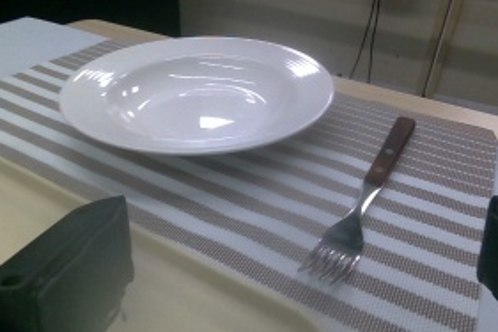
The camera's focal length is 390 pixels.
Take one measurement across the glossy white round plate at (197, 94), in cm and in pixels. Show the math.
Physical size ≈ 20.1 cm
Edges: (61, 95), (334, 95)
Apparent size = 334 − 61 = 273 px
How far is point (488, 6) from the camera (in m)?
1.157
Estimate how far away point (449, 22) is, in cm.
122.7
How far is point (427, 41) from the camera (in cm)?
128.8
